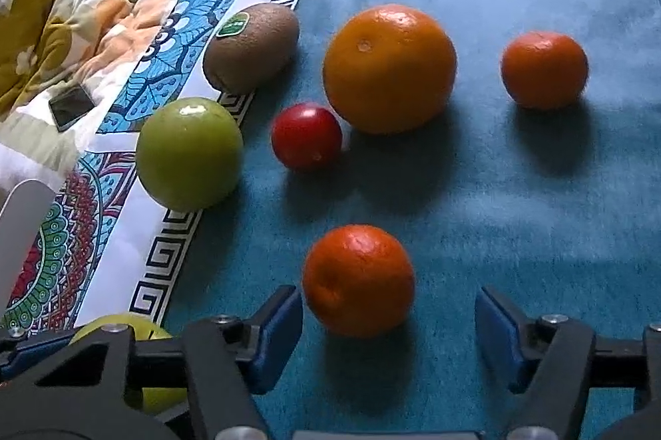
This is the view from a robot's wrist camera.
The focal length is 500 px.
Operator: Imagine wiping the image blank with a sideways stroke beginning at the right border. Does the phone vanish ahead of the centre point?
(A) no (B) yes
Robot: (A)
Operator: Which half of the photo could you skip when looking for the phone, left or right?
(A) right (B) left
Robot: (A)
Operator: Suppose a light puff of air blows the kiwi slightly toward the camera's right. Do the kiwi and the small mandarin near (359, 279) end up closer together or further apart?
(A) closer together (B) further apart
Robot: (A)
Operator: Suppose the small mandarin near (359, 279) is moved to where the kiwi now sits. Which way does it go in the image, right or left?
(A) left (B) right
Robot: (A)
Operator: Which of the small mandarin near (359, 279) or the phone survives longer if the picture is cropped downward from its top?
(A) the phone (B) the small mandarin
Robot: (B)
